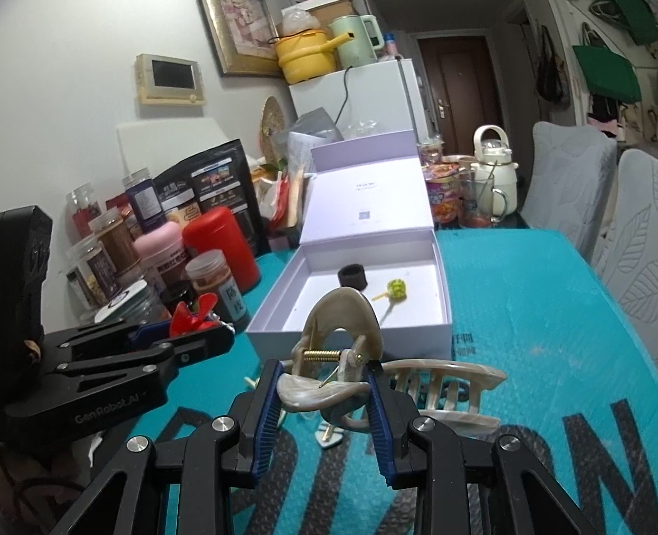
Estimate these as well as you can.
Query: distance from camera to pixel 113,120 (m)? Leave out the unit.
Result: 0.453
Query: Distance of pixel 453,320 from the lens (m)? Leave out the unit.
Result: 0.326
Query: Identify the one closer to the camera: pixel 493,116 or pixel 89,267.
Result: pixel 89,267
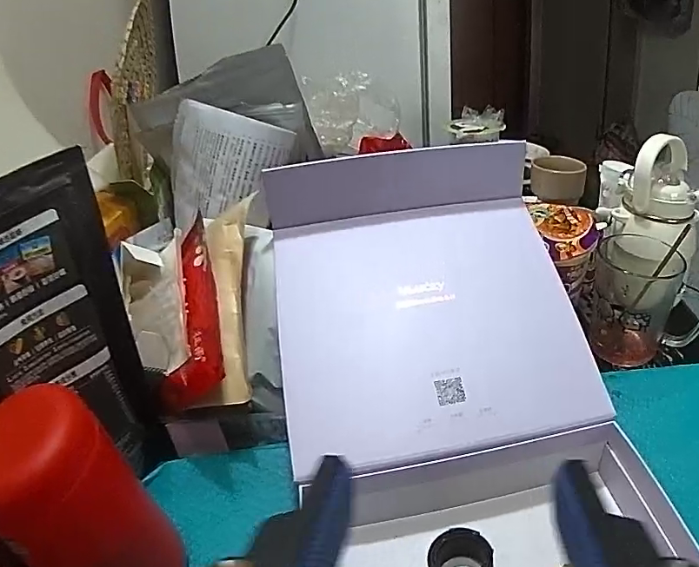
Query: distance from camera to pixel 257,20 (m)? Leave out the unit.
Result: 0.864
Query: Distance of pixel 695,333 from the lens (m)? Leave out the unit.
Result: 0.447
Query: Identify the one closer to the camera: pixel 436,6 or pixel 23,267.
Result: pixel 23,267
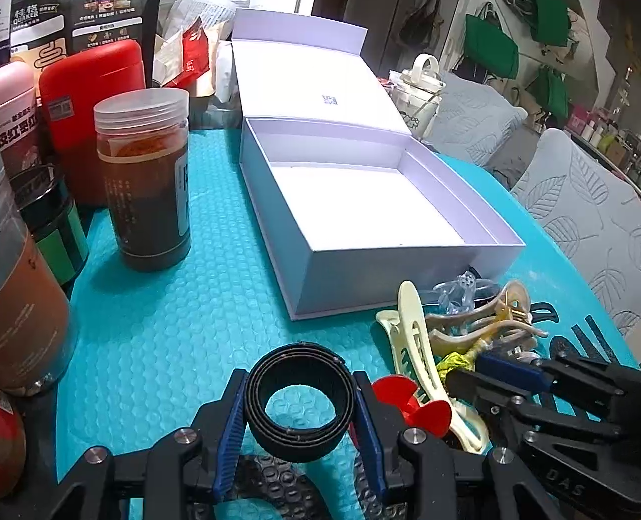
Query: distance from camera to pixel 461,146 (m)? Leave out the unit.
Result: 0.768
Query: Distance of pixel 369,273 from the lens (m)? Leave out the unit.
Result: 0.186
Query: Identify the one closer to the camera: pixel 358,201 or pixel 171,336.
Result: pixel 171,336
